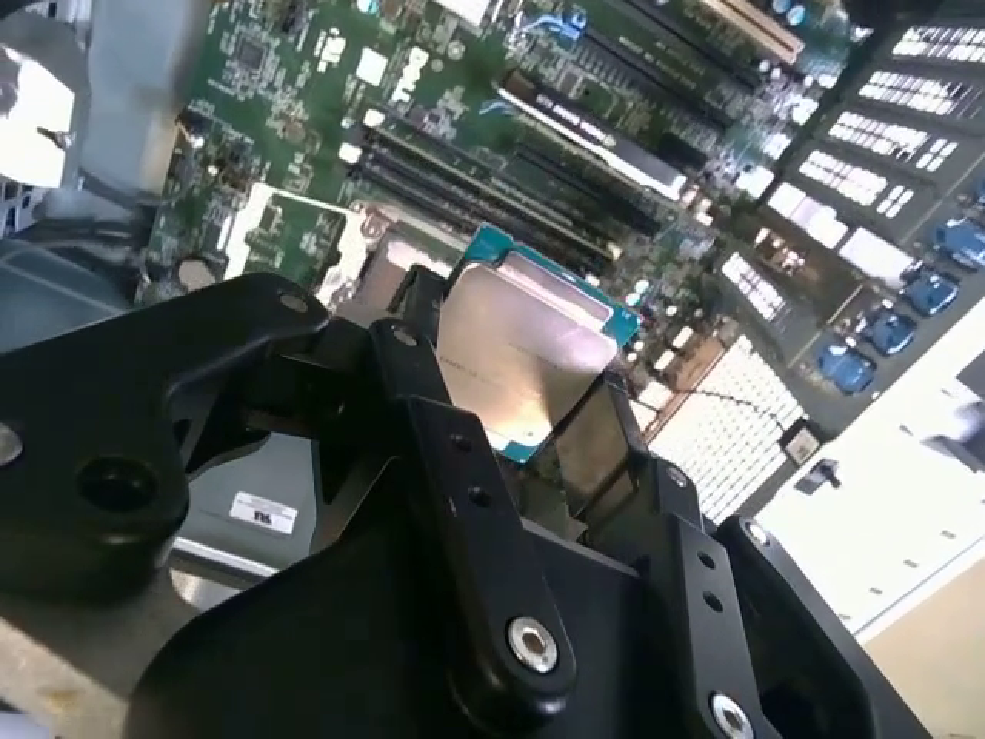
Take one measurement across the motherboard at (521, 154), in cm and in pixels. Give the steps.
Physical size ≈ 31.7 cm
Edges: (174, 154), (777, 154)
Size in the image = 777 - 174 = 603 px
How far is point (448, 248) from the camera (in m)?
0.342
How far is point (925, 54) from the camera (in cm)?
26.2
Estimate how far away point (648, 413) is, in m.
0.367
